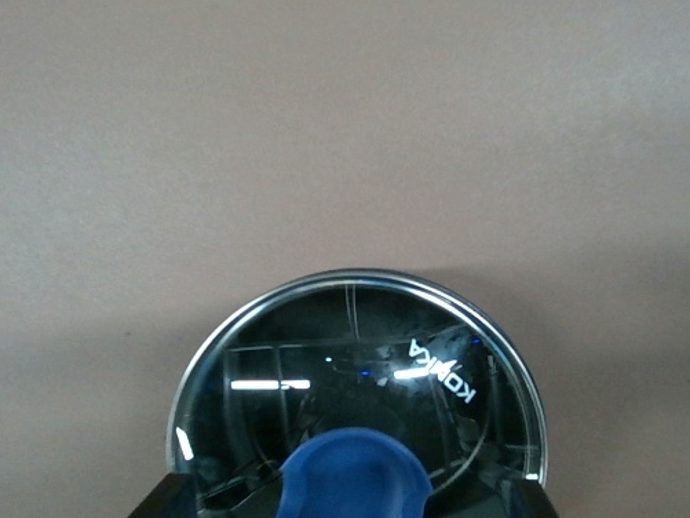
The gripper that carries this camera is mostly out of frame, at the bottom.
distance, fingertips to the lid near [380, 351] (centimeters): 9.0
